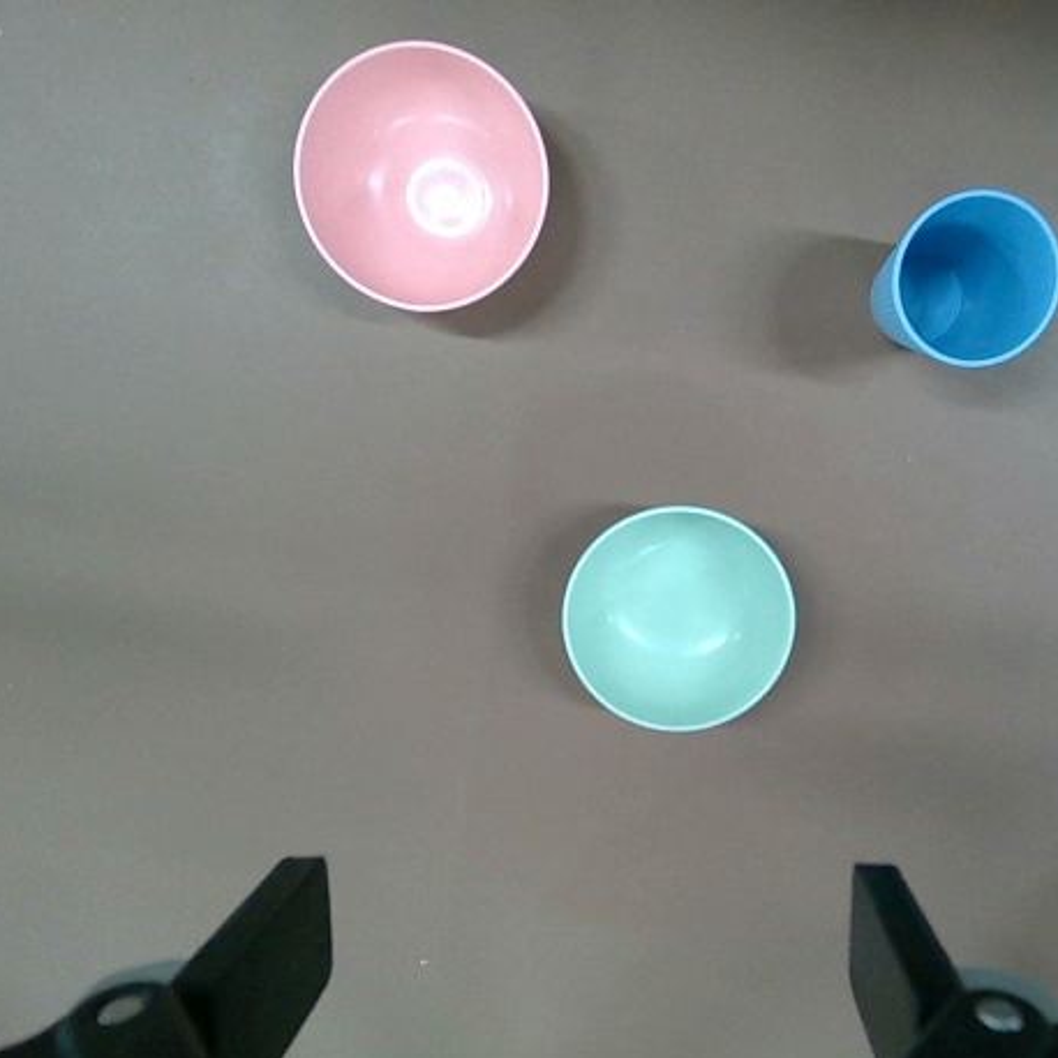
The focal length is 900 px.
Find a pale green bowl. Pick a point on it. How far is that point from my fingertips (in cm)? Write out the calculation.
Where the fingertips would meet: at (598, 883), depth ≈ 16.4 cm
Pale green bowl: at (680, 615), depth ≈ 57.3 cm
Forward = object depth - fingertip depth = 57.3 - 16.4 = 40.9 cm
Right of the fingertips ≈ 2.5 cm
Down from the fingertips ≈ -2.3 cm
Total distance = √(forward² + right² + down²) = √(40.9² + 2.5² + (-2.3)²) = 41.0 cm
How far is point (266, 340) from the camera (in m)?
0.542
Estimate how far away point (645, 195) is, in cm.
52.5
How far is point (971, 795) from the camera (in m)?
0.600
